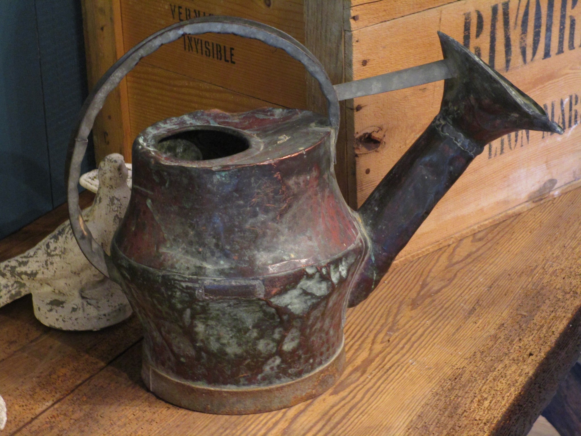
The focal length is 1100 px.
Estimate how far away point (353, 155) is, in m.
1.349
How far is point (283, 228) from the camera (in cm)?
111.1
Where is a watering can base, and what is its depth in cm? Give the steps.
Location: (242, 394)
Opposite edges: (153, 393), (336, 381)
Size in pixels = sqrt((336 - 153)**2 + (393 - 381)**2) = 183 px
Real size ~ 19.6 cm
Distance from the camera = focal length * real size / size in pixels = 1100 * 19.6 / 183 = 117.8 cm
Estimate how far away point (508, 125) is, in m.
1.153
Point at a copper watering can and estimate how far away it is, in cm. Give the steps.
Location: (269, 226)
Opposite edges: (140, 320), (496, 73)
Size in pixels = sqrt((496 - 140)**2 + (320 - 73)**2) = 433 px
Real size ~ 44.5 cm
Distance from the camera = focal length * real size / size in pixels = 1100 * 44.5 / 433 = 113.0 cm
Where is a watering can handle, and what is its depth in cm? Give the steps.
Location: (133, 60)
Opposite edges: (68, 176), (272, 28)
Size in pixels = sqrt((272 - 68)**2 + (176 - 28)**2) = 252 px
Real size ~ 25.1 cm
Distance from the camera = focal length * real size / size in pixels = 1100 * 25.1 / 252 = 109.6 cm
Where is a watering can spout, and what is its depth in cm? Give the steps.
Location: (441, 157)
Opposite edges: (348, 304), (502, 76)
Size in pixels = sqrt((502 - 348)**2 + (304 - 76)**2) = 275 px
Real size ~ 29.9 cm
Distance from the camera = focal length * real size / size in pixels = 1100 * 29.9 / 275 = 119.6 cm
